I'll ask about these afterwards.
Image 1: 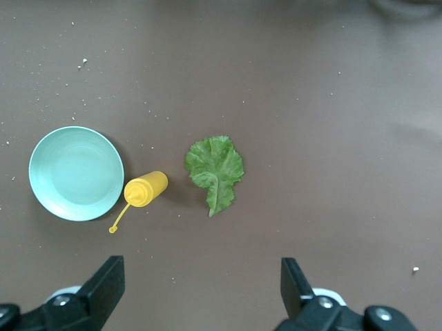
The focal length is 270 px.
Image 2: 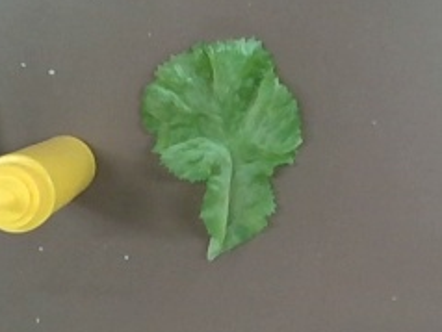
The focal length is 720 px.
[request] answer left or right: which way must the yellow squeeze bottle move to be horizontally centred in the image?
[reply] right
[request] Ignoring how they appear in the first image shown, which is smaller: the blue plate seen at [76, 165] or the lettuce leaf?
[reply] the lettuce leaf
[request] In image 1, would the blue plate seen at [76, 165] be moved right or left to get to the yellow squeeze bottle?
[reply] right
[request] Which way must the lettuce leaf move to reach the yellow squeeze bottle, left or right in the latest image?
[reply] left
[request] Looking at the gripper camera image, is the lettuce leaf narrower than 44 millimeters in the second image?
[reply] no
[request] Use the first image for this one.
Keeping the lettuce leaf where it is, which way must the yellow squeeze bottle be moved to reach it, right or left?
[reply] right
